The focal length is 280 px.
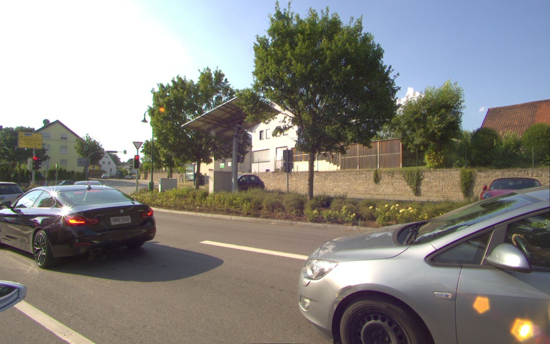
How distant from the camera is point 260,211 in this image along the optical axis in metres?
11.2

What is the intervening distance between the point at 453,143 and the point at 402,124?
24.1ft

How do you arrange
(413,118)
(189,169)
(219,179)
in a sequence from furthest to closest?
(189,169) > (413,118) > (219,179)

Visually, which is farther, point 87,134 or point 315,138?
point 87,134

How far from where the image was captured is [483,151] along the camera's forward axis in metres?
19.0

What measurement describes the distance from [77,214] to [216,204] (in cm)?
873

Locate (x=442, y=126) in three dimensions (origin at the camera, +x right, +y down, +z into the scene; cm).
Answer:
(1091, -320, 1838)

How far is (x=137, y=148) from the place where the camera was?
81.2ft

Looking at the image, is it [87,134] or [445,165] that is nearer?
[445,165]

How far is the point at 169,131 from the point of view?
16193 mm

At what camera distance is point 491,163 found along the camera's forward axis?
62.2ft

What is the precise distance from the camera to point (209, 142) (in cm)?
1794

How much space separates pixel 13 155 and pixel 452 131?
179ft

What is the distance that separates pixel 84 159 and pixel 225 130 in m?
45.8

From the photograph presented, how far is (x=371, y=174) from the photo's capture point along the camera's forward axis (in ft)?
78.2

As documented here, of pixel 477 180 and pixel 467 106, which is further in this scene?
pixel 467 106

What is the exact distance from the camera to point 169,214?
482 inches

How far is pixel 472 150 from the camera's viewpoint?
19635 millimetres

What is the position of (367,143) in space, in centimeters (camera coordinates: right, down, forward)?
(407, -145, 1249)

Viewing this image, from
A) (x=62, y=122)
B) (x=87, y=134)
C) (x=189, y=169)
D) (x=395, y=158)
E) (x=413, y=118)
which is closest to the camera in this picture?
(x=413, y=118)

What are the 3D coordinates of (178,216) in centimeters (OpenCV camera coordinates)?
(-396, 156, 1155)

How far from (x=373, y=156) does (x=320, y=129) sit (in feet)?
56.4

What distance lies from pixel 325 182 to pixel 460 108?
40.3ft
